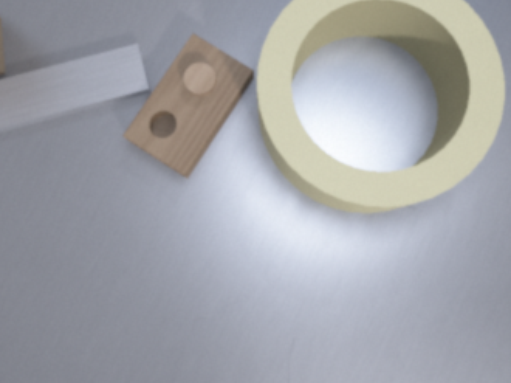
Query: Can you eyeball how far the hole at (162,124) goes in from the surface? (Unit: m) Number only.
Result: 0.01
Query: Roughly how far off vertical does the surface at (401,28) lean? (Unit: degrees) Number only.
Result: 0
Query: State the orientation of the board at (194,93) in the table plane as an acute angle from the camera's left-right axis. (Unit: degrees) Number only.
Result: 57
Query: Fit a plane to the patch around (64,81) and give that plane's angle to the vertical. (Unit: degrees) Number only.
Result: 90
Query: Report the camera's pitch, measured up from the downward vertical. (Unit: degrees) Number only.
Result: 5
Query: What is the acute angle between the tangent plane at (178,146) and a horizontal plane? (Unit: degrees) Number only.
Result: 0
